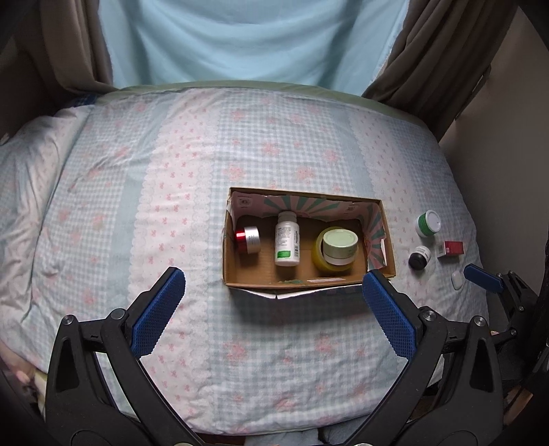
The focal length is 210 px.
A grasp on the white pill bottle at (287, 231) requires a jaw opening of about 0.05 meters.
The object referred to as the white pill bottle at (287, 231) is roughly 0.11 meters long.
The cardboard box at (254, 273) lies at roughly 0.40 meters from the camera.
